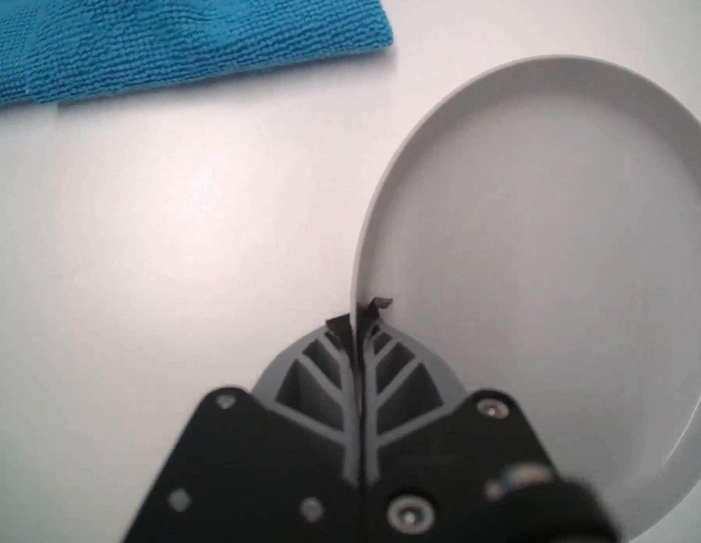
From this vantage point, how far off is the spot at pixel column 439, row 411? (Unit: centimetres) Number only. Answer: 7.3
which one is more distant the spot at pixel column 244, row 421 or the spot at pixel column 447, row 314 Answer: spot at pixel column 447, row 314
What's the range from the camera to the spot at pixel column 346, row 285? (Unit: centimetres) Number only. Answer: 13.2
Depth estimate for the spot at pixel column 660, row 286, please. (Unit: centimetres) Number only. Answer: 14.4
